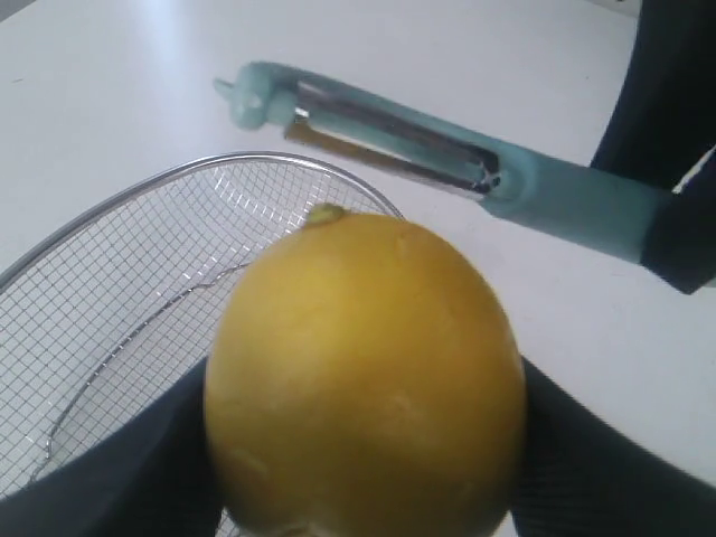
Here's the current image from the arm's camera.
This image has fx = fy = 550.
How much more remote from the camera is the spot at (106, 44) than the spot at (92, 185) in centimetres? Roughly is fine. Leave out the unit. 9
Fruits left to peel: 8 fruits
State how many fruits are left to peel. 8 fruits
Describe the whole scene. A round yellow fruit with a small greenish tip fills the lower middle of the view, close to the camera. A teal tool with a metal blade, which looks like a peeler, reaches in from the right, with dark gripper parts around the edges. Behind them, a round wire mesh basket sits on a pale surface.
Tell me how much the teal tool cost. Can't tell from the photo.
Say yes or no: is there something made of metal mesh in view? Yes, there is a metal mesh basket on the left.
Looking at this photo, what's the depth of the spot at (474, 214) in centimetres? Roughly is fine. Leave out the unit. 42
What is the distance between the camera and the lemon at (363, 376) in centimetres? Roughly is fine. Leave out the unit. 8
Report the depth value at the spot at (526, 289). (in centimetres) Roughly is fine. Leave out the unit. 38
